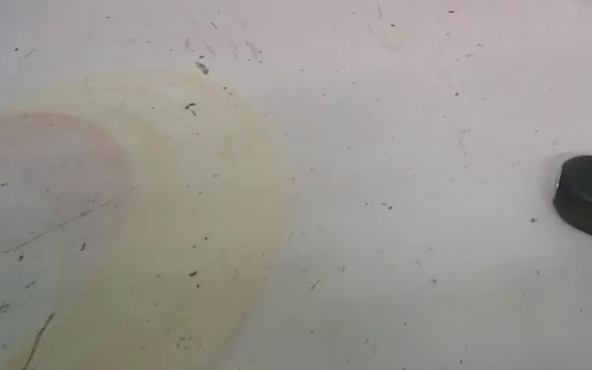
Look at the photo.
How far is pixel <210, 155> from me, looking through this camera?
Pixel <210, 155> sits about 8.9in away.

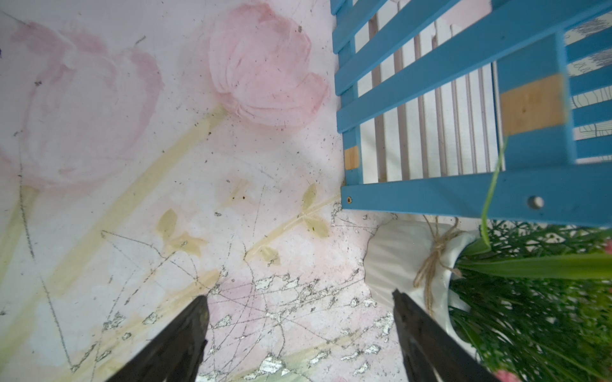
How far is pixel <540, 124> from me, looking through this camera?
Pixel <540, 124> sits about 3.5in away.

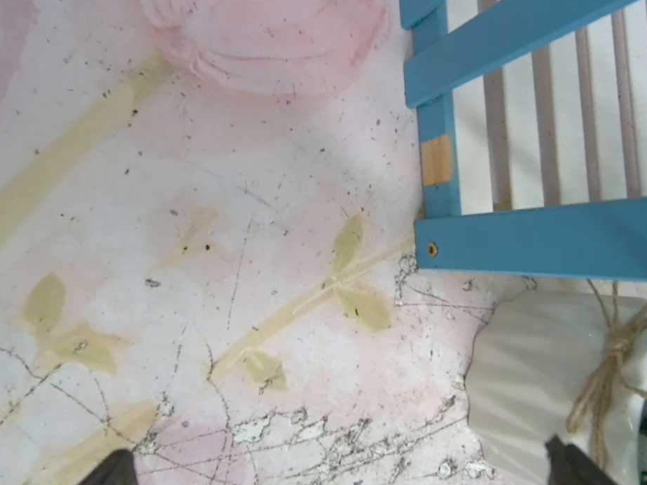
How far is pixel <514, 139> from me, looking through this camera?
Pixel <514, 139> sits about 8.6in away.

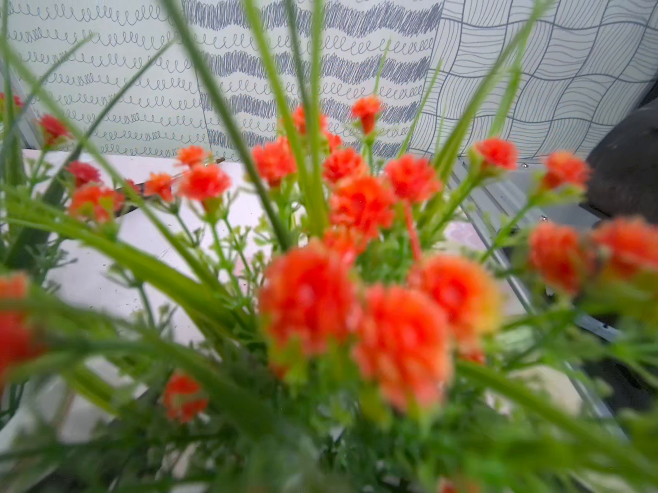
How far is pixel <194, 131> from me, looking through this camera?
Pixel <194, 131> sits about 18.0in away.

